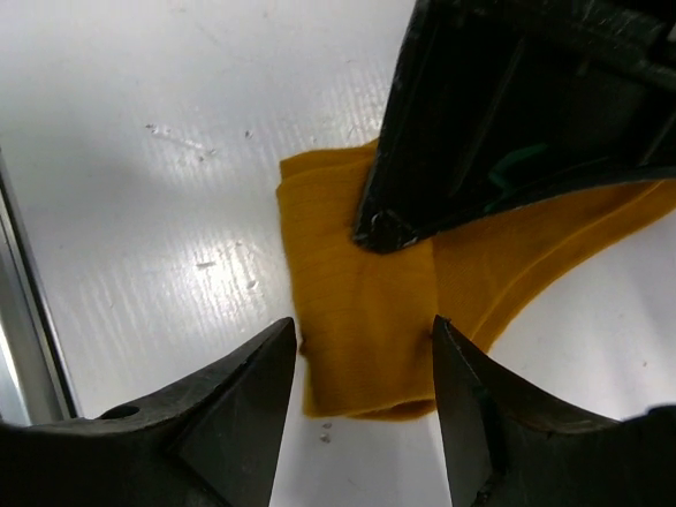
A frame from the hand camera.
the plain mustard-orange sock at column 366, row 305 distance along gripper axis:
7 mm
